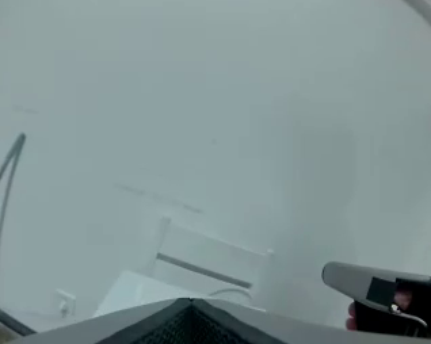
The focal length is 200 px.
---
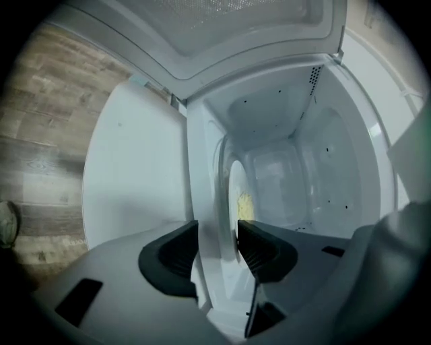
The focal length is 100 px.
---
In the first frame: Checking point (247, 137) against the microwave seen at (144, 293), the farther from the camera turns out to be point (247, 137).
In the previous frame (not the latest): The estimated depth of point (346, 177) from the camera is 620 mm.
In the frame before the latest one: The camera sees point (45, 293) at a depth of 524 mm.
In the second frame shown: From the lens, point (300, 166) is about 272 mm away.
